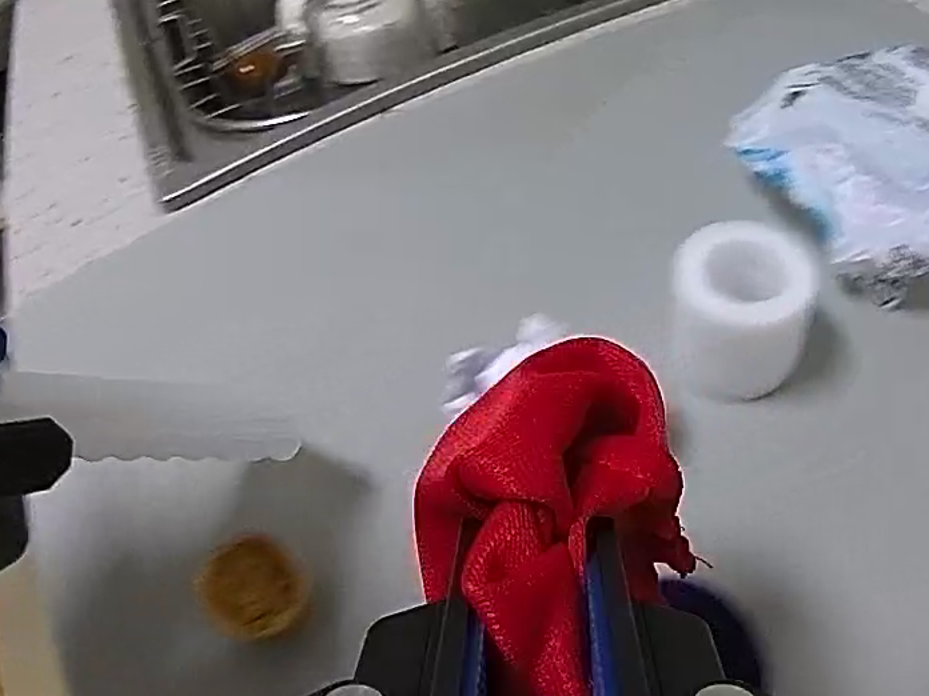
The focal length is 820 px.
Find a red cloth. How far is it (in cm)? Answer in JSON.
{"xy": [563, 444], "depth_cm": 11.5}
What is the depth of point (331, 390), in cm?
28.2
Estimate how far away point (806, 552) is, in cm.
22.9
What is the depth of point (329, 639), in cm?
22.8
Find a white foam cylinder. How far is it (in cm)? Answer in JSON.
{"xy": [741, 282], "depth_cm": 24.9}
